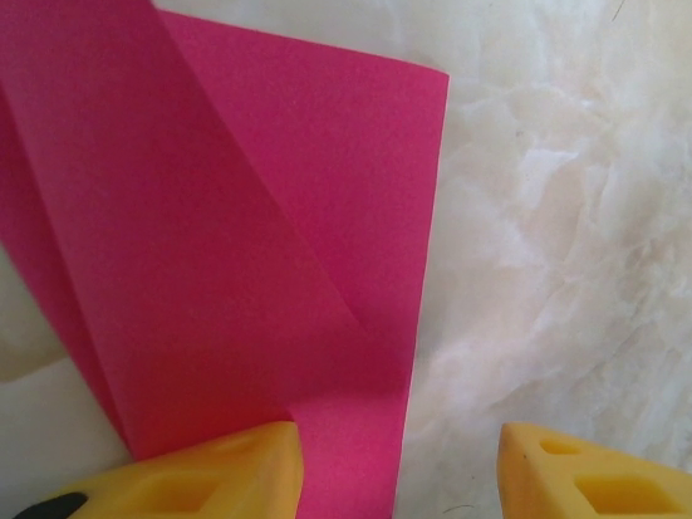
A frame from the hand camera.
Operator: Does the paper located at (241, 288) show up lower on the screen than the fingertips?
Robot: No.
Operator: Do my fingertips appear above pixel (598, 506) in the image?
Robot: Yes.
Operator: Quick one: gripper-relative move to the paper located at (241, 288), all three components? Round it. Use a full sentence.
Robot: In the end effector's own frame, reaching the paper located at (241, 288) takes a move of 0.02 meters left, 0.04 meters up and 0.00 meters back.
